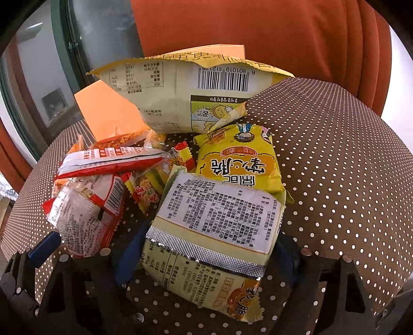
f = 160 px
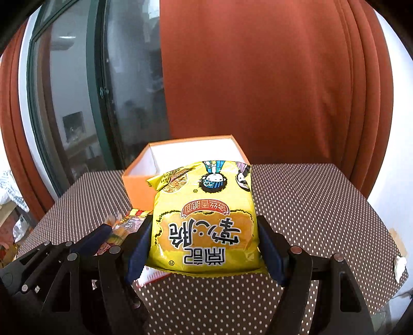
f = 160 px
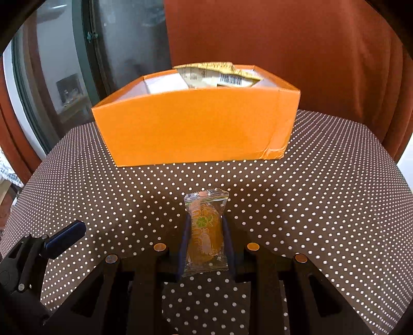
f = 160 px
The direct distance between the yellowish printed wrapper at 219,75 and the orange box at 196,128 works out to 11.5 centimeters.
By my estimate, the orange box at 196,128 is 19.4 centimeters from the camera.
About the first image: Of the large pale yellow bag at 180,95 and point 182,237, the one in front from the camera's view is point 182,237.
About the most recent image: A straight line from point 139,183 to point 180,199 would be 7.1 centimeters long.
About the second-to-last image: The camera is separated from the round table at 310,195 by 37.7 centimeters.
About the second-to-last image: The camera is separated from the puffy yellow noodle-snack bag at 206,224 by 9.4 centimeters.
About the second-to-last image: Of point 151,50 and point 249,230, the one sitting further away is point 151,50.
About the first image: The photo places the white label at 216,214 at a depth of 8.7 centimeters.
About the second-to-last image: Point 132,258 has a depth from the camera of 6.8 centimeters.
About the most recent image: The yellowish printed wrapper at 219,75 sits 22.3 centimeters from the camera.
